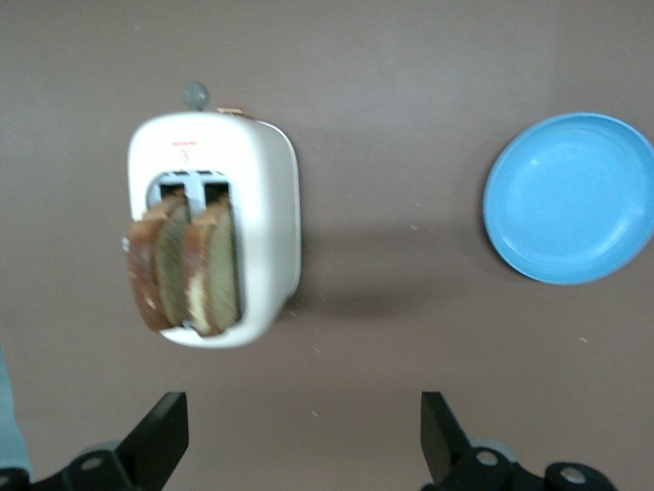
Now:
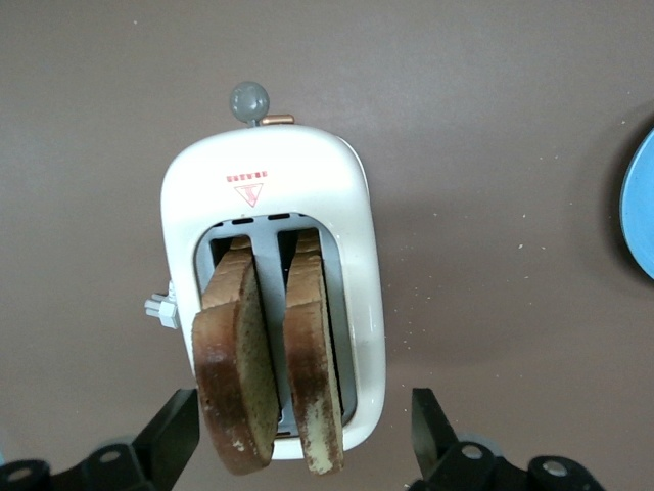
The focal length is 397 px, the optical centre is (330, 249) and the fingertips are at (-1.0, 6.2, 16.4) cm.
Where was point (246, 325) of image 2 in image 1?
[169, 236]
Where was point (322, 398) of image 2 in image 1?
[202, 277]
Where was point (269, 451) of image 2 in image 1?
[175, 321]
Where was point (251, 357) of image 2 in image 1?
[171, 258]
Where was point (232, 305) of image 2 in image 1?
[159, 219]
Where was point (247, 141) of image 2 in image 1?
[188, 120]
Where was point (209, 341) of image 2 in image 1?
[140, 236]
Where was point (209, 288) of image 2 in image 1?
[150, 212]
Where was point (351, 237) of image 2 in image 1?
[249, 191]
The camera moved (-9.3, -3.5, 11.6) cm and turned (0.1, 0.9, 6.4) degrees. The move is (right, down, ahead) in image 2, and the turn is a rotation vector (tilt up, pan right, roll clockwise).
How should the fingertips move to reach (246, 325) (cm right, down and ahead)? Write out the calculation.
In image 1: (169, 236)
Lens distortion: small
Without the rotation = (169, 236) rotated by (-0.1, -0.9, -6.4) degrees = (161, 255)
Parallax in x = 161 − 246 = -85 px
Pixels from centre = 161 − 330 = -169 px
Depth = (focal length × move right − pixels from centre × move ahead) / parallax = (397 × (-9.3) − (-169) × 11.6) / (-85) = (-3692.1 − (-1960.4)) / (-85) = -1731.7 / (-85) = 20.4 cm
Right of the camera = (x − centre x) × depth / focal length = (246 − 330) × 20.4 / 397 = -4.3 cm
Down from the camera = (y − centre y) × depth / focal length = (325 − 249) × 20.4 / 397 = 3.9 cm
From the fingertips = (right, down, depth) − fingertips = (-4.3, 3.9, 20.4) − (-1.0, 6.2, 16.4) = (-3.3, -2.3, 4.0) cm
If I closed now, would that point be between the fingertips? no
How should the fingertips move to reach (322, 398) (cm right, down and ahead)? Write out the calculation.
In image 1: (202, 277)
Lens distortion: small
Without the rotation = (202, 277) rotated by (-0.1, -0.9, -6.4) degrees = (199, 292)
Parallax in x = 199 − 322 = -123 px
Pixels from centre = 199 − 330 = -131 px
Depth = (focal length × move right − pixels from centre × move ahead) / parallax = (397 × (-9.3) − (-131) × 11.6) / (-123) = (-3692.1 − (-1519.6)) / (-123) = -2172.5 / (-123) = 17.7 cm
Right of the camera = (x − centre x) × depth / focal length = (322 − 330) × 17.7 / 397 = -0.4 cm
Down from the camera = (y − centre y) × depth / focal length = (398 − 249) × 17.7 / 397 = 6.6 cm
From the fingertips = (right, down, depth) − fingertips = (-0.4, 6.6, 17.7) − (-1.0, 6.2, 16.4) = (0.6, 0.4, 1.3) cm
If I closed now, would that point be between the fingertips? maybe
